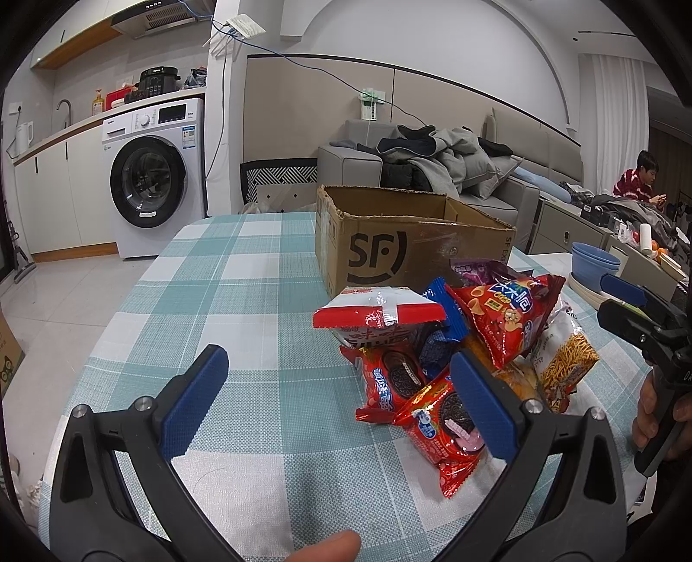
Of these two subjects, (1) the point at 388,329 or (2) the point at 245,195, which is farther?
(2) the point at 245,195

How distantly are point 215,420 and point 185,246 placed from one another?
0.332 meters

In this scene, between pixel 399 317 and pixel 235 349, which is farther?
pixel 235 349

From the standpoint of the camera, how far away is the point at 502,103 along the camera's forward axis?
1.740 metres

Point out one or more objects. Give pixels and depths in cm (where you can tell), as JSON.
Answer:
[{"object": "washing machine", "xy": [152, 177], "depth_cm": 113.2}, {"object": "noodle-snack bag", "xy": [562, 359]}, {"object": "open cardboard box", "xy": [402, 247], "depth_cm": 24.2}, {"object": "seated person", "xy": [638, 177]}, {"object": "snack packets", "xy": [450, 346], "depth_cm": 17.3}, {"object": "red chip bag", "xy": [506, 320], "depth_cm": 15.0}]

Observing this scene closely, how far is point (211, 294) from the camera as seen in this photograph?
0.287 meters

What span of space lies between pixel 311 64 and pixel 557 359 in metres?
2.009

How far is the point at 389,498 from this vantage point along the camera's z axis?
115mm

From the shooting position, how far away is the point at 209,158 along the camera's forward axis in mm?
1151

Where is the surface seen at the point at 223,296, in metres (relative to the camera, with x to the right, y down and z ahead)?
(-0.132, 0.028, 0.287)

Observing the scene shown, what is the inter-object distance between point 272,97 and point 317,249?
5.519 ft

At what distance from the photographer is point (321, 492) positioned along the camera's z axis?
118 mm

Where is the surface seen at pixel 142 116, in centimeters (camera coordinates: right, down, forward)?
(-98.7, -78.5, 89.7)

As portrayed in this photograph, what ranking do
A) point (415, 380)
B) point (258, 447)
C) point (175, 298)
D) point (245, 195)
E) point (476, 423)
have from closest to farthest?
point (476, 423) < point (258, 447) < point (415, 380) < point (175, 298) < point (245, 195)

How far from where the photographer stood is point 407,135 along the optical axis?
1558mm

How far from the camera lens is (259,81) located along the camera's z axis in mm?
1416

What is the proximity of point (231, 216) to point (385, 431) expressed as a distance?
516 mm

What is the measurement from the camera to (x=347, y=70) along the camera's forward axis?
1.491 m
